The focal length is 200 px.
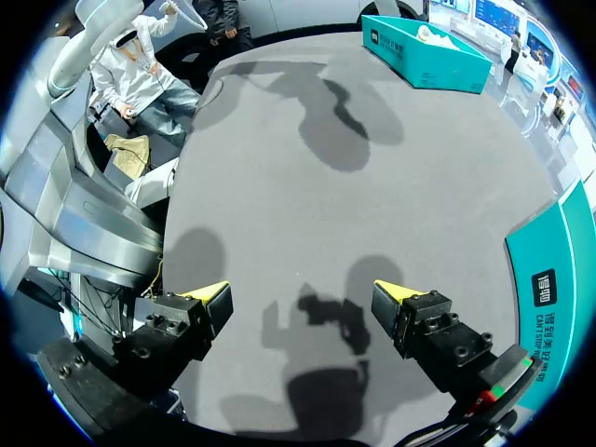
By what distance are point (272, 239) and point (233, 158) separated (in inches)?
7.53

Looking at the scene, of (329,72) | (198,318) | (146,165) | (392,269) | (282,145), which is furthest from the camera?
(146,165)

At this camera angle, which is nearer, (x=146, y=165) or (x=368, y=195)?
(x=368, y=195)

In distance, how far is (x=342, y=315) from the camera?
220mm

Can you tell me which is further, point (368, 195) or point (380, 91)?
point (380, 91)

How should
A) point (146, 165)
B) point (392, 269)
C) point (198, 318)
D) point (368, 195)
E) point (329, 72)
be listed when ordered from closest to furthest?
point (198, 318), point (392, 269), point (368, 195), point (329, 72), point (146, 165)

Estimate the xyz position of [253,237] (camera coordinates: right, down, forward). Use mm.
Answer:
(-72, 33, 285)

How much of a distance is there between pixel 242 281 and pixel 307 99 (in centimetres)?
39.9

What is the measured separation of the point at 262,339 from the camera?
22.2 centimetres

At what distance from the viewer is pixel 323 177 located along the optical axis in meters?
0.305

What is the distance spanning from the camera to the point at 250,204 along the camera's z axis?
1.013ft

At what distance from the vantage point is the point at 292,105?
398mm

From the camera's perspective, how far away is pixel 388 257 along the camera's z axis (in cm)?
23.8

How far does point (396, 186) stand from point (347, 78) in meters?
0.346

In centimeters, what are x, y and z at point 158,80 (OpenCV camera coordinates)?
(-89.0, -83.2, 75.9)

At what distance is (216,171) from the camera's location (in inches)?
13.99

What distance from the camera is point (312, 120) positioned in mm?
364

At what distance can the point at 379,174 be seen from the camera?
28.9cm

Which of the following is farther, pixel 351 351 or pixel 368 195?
pixel 368 195

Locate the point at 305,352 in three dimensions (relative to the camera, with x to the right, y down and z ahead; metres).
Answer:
(0.005, 0.175, 0.206)

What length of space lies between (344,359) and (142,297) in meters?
0.742

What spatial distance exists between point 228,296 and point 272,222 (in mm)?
187

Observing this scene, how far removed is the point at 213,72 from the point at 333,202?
829mm
